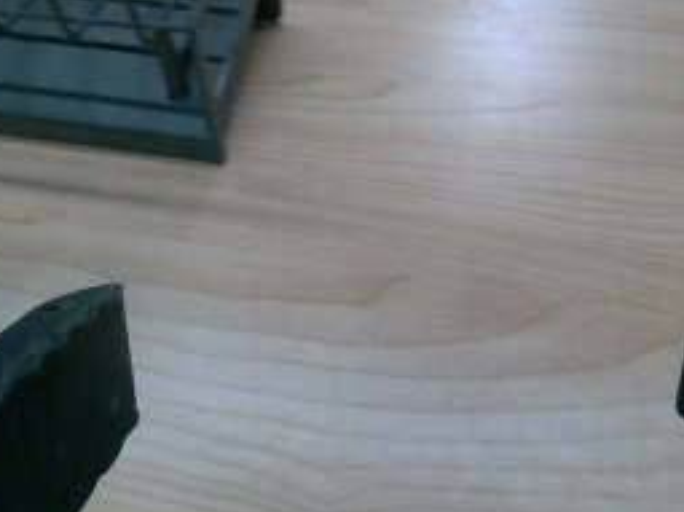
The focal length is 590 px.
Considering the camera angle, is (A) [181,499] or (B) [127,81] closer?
(A) [181,499]

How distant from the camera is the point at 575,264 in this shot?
0.648 feet

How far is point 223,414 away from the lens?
172 mm

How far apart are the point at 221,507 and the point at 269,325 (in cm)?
5.6

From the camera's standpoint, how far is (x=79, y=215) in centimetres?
21.6

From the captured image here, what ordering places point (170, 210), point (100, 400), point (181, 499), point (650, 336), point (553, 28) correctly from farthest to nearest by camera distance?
point (553, 28), point (170, 210), point (650, 336), point (181, 499), point (100, 400)

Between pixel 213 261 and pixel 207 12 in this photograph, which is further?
pixel 207 12

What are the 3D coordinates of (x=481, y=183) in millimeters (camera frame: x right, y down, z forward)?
(53, -27, 219)

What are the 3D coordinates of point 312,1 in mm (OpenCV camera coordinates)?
(-14, -124, 286)

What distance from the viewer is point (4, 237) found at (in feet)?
0.695

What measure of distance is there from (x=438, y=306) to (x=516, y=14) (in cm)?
16.5

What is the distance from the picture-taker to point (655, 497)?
155mm

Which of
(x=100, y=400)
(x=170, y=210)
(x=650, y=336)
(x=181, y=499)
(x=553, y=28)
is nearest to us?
(x=100, y=400)

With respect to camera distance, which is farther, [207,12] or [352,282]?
[207,12]

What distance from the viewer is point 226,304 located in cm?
19.3

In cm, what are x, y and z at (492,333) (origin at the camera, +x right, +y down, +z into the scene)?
(4.8, 2.5, 18.4)

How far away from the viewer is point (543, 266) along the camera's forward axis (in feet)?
0.648

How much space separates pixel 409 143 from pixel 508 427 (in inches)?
4.57

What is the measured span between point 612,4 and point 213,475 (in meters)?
0.274

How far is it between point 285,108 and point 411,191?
0.221ft

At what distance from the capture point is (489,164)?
224 millimetres

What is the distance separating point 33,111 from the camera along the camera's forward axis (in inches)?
9.02

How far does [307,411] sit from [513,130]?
0.458 ft
